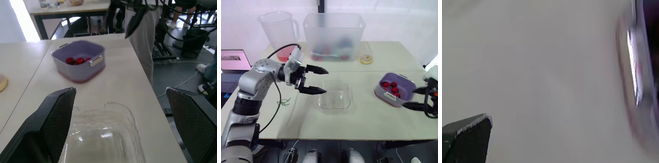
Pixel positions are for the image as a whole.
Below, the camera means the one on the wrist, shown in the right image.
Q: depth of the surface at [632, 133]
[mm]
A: 241 millimetres
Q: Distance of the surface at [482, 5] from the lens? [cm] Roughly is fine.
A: 26 centimetres
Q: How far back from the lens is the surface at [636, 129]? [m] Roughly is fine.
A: 0.24 metres
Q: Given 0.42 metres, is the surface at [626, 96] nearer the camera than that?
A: yes
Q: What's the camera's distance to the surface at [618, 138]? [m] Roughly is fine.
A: 0.24 metres
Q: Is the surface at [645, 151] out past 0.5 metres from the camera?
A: no
